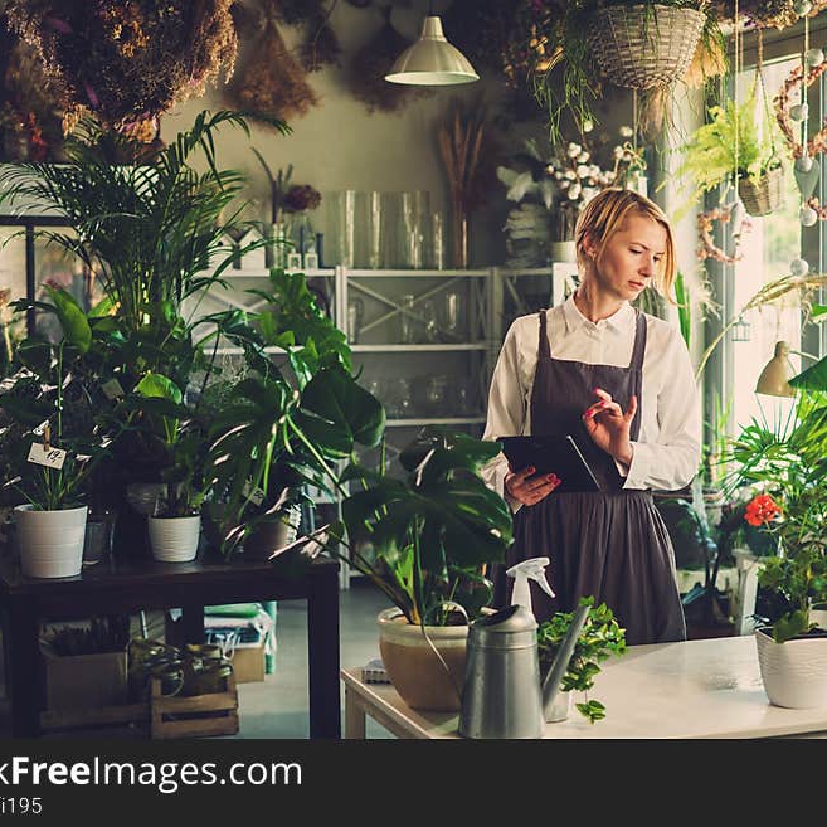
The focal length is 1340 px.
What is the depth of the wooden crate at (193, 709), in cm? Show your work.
Edges: (148, 708), (239, 708)
Actual size ≈ 28.9 cm
Size in pixels = 239 − 148 = 91 px
Distance = focal length × actual size ÷ size in pixels = 1340 × 28.9 ÷ 91 = 425.6 cm
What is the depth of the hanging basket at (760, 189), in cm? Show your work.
Edges: (762, 172), (761, 217)
Actual size ≈ 16.3 cm
Size in pixels = √((762 − 761)² + (217 − 172)²) = 45 px
Distance = focal length × actual size ÷ size in pixels = 1340 × 16.3 ÷ 45 = 485.4 cm
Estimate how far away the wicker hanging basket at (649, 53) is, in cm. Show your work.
Edges: (592, 35), (702, 35)
Actual size ≈ 29.5 cm
Size in pixels = 702 − 592 = 110 px
Distance = focal length × actual size ÷ size in pixels = 1340 × 29.5 ÷ 110 = 359.4 cm
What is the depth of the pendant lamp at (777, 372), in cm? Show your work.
Edges: (780, 340), (780, 398)
Actual size ≈ 19.5 cm
Size in pixels = 398 − 340 = 58 px
Distance = focal length × actual size ÷ size in pixels = 1340 × 19.5 ÷ 58 = 450.5 cm
